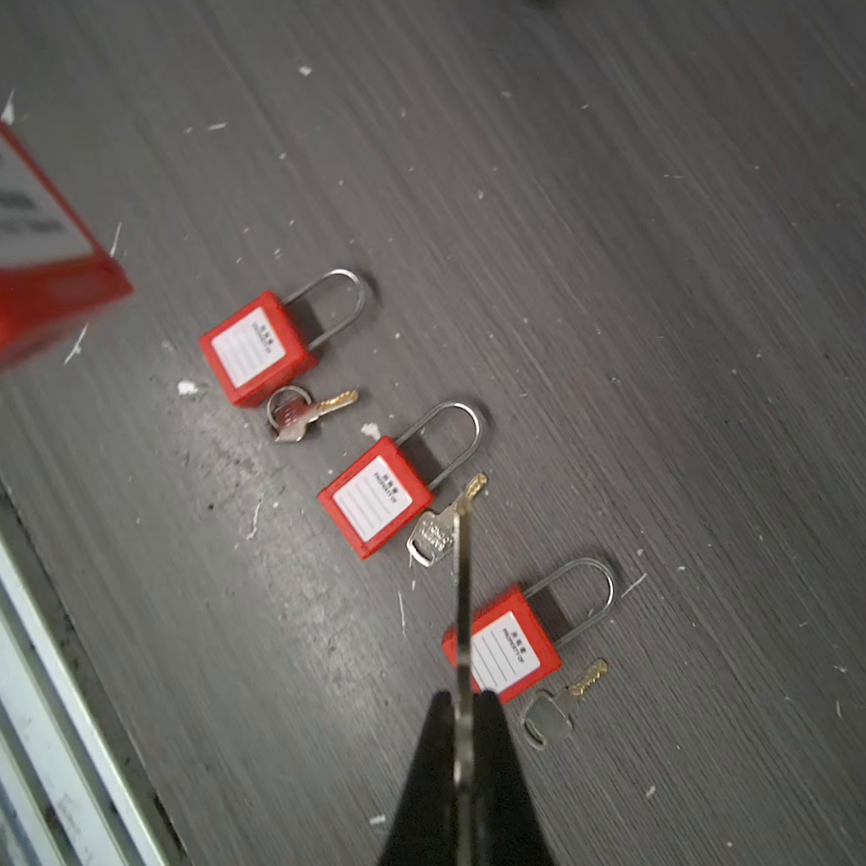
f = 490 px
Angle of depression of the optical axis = 81 degrees
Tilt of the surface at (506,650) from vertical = 89 degrees
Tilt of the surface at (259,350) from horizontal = 1 degree
